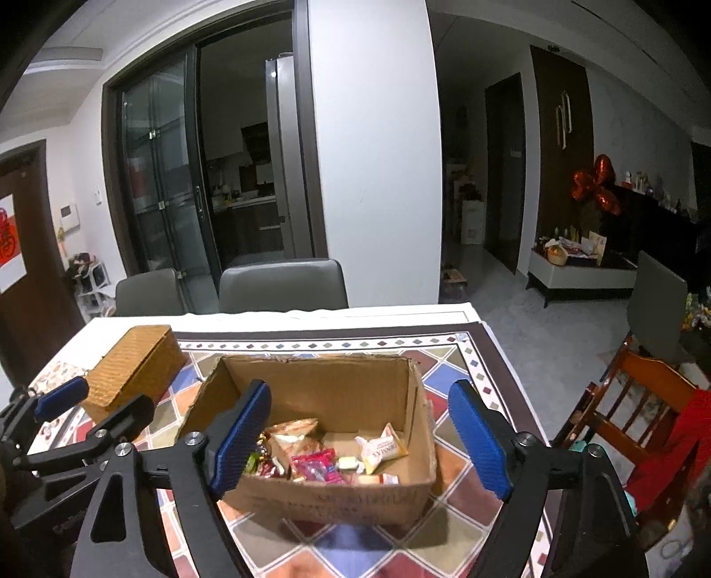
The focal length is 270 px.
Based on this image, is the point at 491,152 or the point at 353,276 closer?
the point at 353,276

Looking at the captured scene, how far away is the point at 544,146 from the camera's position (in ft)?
5.17

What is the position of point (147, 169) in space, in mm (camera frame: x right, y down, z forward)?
(-1388, -892, 1218)

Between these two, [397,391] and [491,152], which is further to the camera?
[491,152]

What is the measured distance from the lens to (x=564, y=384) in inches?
47.78

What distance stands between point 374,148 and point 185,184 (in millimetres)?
1138

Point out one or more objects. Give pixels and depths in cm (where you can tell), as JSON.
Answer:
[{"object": "open cardboard box", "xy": [337, 497], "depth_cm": 17.7}, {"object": "white wedge-shaped packet", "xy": [382, 449], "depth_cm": 29.7}, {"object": "wooden chair", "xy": [640, 399]}, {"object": "closed woven wicker box", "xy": [133, 364], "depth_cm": 37.5}]

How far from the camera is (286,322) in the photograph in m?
0.65

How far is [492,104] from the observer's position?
88.14 inches

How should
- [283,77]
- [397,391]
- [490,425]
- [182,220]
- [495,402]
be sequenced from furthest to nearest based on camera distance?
[182,220] > [283,77] > [495,402] > [397,391] > [490,425]

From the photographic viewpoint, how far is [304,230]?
1464 mm

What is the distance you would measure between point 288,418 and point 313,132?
1225 mm

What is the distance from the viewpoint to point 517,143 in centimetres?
203.6

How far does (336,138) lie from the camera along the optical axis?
3.613ft

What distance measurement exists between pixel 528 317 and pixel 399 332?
1.74m

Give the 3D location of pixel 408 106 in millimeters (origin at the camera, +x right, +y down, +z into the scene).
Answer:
(226, -923, 1008)

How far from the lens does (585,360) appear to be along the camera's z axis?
132.7cm

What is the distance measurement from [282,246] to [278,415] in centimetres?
324.9
